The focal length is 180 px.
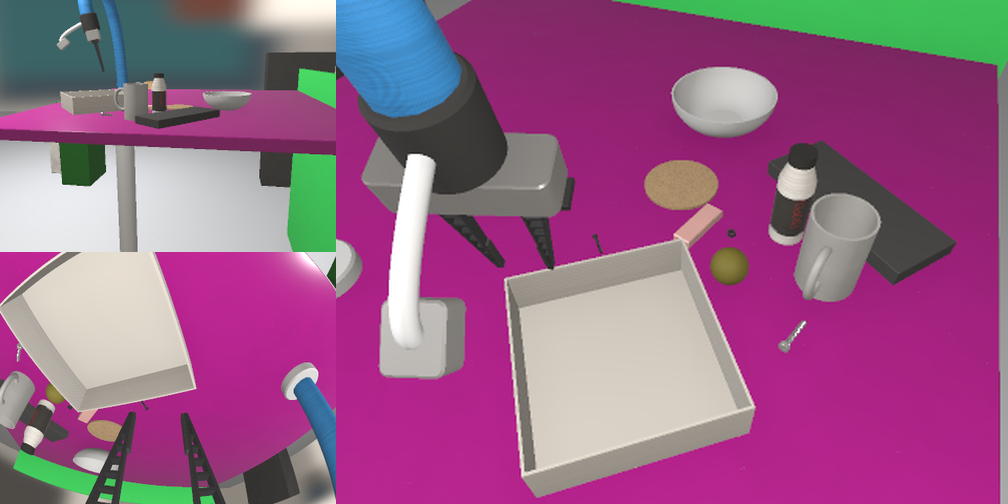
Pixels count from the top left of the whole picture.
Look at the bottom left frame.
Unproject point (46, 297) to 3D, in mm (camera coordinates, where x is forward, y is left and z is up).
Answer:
(174, 159, 105)

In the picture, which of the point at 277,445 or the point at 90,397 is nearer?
the point at 90,397

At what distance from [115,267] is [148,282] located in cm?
4.2

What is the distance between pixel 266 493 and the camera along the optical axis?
1133 mm

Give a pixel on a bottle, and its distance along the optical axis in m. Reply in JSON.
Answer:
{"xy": [37, 426], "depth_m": 0.273}

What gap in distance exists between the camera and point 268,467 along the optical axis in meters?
1.237

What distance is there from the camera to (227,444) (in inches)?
18.49

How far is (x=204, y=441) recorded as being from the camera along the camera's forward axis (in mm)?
446

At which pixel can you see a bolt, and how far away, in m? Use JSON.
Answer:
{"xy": [19, 351], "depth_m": 0.223}

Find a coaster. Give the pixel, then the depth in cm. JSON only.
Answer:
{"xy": [104, 430], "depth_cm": 38.8}

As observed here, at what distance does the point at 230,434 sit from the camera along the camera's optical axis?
1.394ft

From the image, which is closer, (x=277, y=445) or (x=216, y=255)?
(x=216, y=255)

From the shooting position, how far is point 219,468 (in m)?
0.633

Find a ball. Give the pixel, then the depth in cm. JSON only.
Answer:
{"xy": [54, 394], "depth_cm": 25.1}

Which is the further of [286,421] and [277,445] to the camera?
[277,445]

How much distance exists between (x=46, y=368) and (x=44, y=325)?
6.4 cm

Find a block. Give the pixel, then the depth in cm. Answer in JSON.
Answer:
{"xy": [86, 415], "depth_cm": 33.3}

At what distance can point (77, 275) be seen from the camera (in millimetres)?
162

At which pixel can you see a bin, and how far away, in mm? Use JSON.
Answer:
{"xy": [102, 321], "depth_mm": 207}

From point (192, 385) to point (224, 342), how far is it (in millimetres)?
79

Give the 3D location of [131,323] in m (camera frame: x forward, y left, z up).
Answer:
(0.212, 0.046, 0.069)

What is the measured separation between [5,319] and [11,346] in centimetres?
11.9

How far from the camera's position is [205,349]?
24.7 centimetres
